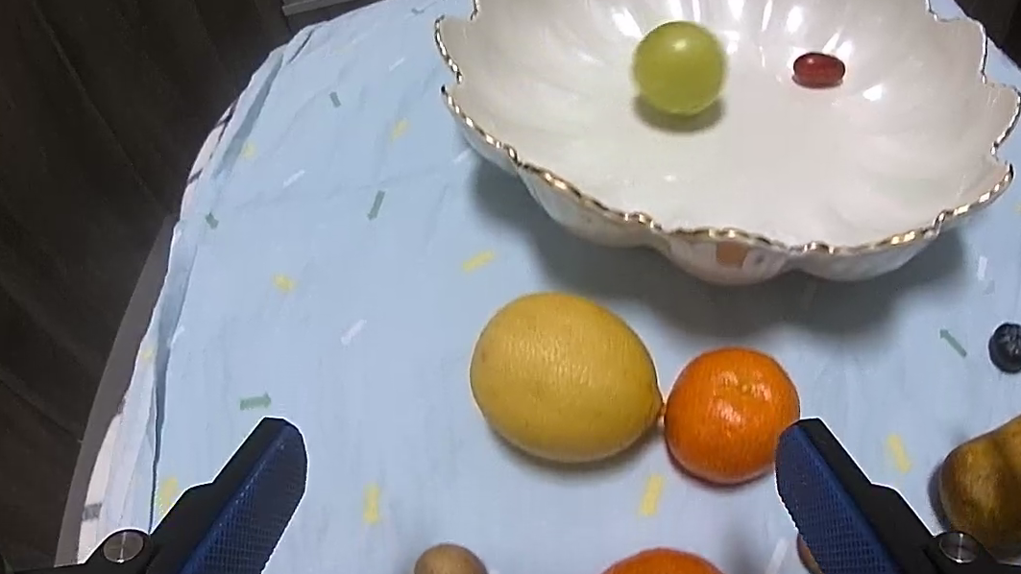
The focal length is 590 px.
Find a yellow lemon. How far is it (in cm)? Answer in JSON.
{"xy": [566, 383], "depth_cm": 16.9}
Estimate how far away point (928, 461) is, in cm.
17.7
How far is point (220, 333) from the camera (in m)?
0.242
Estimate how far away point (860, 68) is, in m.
0.303
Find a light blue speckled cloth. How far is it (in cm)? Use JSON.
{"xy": [347, 249], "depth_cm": 26.8}
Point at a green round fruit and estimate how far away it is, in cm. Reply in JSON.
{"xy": [678, 62], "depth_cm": 26.2}
